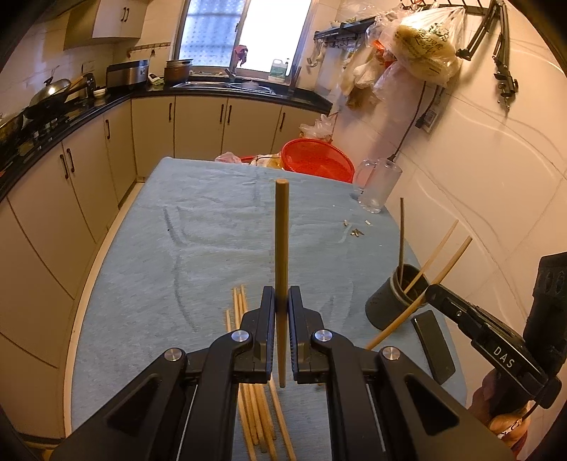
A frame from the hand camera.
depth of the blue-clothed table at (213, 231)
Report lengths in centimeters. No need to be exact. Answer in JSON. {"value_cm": 40}
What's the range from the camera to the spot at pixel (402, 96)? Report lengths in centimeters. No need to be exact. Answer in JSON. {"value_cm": 58}
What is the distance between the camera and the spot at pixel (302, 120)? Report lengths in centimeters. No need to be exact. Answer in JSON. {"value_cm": 137}
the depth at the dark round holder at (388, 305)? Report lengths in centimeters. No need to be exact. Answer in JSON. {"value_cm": 30}
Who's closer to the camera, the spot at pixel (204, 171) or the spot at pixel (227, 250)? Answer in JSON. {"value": "spot at pixel (227, 250)"}
